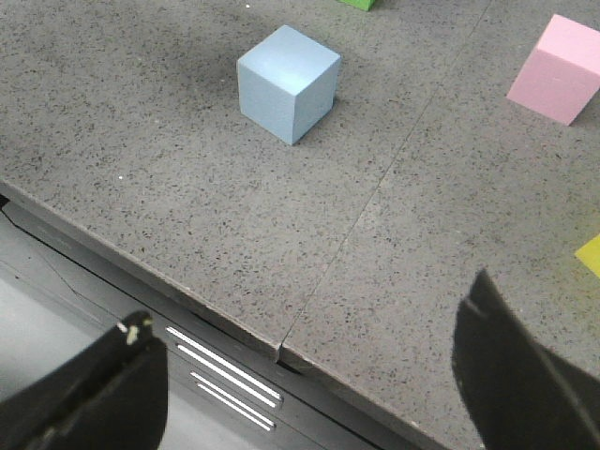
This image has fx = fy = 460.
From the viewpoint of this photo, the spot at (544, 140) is forty-two centimetres away.
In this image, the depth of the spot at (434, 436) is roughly twenty-nine centimetres.
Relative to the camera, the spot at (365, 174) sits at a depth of thirty-nine centimetres.
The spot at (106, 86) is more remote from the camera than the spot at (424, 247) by six centimetres.
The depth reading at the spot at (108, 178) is thirty-seven centimetres.
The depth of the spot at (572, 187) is forty centimetres.
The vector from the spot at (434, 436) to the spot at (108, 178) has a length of thirty centimetres.
